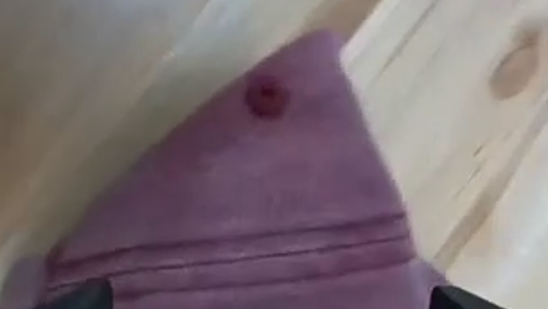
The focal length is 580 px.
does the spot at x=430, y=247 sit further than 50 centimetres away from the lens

Nope.

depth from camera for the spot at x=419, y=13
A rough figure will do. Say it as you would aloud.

Twenty-one centimetres.

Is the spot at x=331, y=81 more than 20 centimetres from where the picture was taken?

Nope.

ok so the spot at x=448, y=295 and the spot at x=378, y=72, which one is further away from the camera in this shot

The spot at x=378, y=72.

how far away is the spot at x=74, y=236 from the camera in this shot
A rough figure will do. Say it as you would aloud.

Thirteen centimetres.

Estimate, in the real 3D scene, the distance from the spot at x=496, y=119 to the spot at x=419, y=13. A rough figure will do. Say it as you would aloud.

Six centimetres.

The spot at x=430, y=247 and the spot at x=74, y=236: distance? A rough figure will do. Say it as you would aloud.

Fifteen centimetres.

